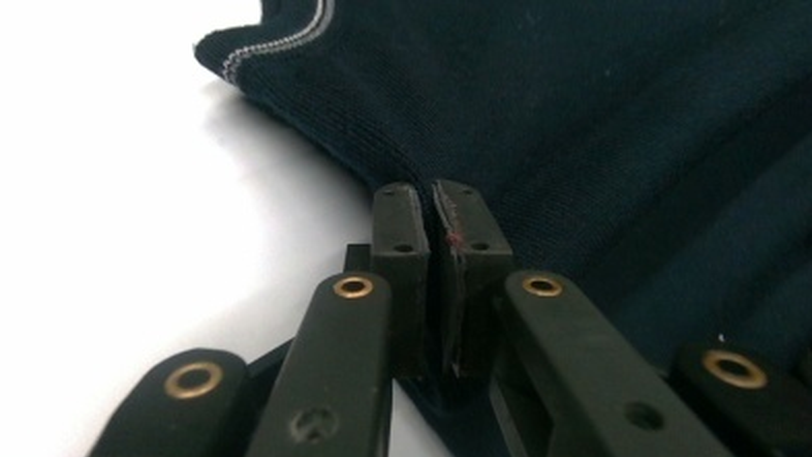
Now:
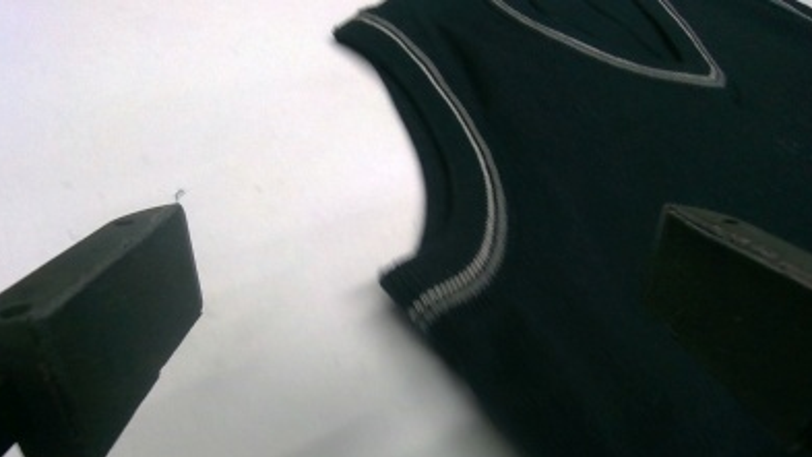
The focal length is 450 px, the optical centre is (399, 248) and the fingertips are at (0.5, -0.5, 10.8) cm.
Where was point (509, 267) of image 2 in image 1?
[326, 38]
